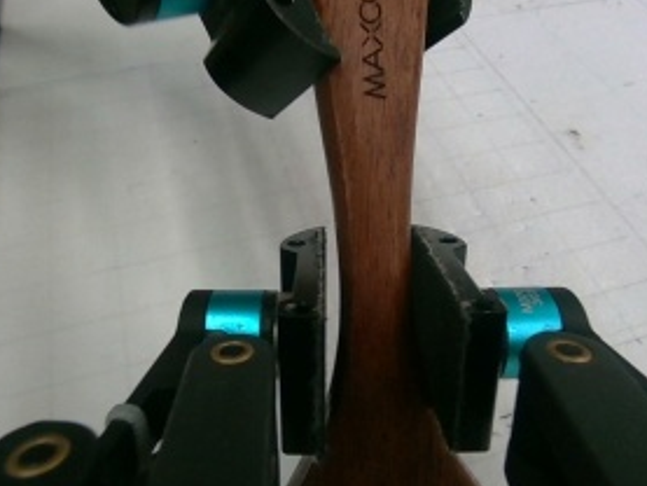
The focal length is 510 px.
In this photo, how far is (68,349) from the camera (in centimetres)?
16.4

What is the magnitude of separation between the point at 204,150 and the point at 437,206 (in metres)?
0.104

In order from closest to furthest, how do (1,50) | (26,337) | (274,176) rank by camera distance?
(26,337) → (274,176) → (1,50)

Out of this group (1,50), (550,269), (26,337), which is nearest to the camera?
(26,337)

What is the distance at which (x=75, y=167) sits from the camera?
215mm

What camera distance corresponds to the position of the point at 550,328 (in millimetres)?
71

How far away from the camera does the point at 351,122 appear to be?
0.268ft

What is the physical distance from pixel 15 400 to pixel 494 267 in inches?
6.61

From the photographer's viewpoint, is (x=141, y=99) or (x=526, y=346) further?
(x=141, y=99)

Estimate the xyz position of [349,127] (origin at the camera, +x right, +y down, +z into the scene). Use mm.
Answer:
(4, -18, 82)

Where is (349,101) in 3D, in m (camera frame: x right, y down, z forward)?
(0.004, -0.023, 0.082)

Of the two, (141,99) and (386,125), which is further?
(141,99)

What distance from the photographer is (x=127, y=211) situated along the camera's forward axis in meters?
0.201

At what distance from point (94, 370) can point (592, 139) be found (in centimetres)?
23.1

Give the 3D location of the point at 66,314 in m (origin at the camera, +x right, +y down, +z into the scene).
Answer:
(-0.088, 0.025, 0.172)

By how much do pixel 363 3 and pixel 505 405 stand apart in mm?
126

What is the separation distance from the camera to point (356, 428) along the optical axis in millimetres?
84

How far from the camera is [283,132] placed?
0.767 feet

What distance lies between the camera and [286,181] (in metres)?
0.215

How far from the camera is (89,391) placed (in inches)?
6.15

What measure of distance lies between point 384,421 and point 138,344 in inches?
4.26

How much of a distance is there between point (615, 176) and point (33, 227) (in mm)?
243

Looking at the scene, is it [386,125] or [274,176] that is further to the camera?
[274,176]
